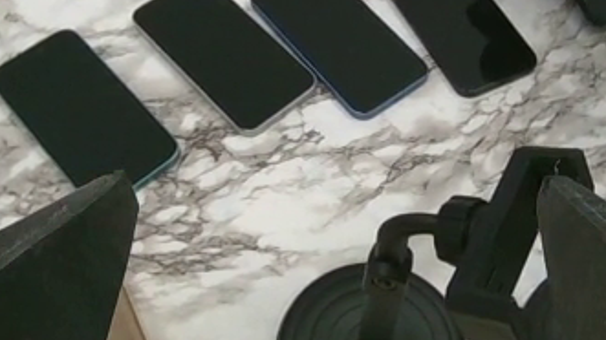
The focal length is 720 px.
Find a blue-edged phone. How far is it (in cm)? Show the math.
Position in the image: (90, 123)
Opposite edges: (46, 150), (121, 83)
Apparent span = √((121 − 46)² + (150 − 83)²) = 101 px
Actual span ≈ 6.8 cm
Depth = focal length × actual span ÷ apparent span = 720 × 6.8 ÷ 101 = 48.5 cm
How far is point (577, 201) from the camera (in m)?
0.13
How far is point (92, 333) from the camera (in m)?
0.13
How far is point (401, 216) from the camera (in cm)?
27.2
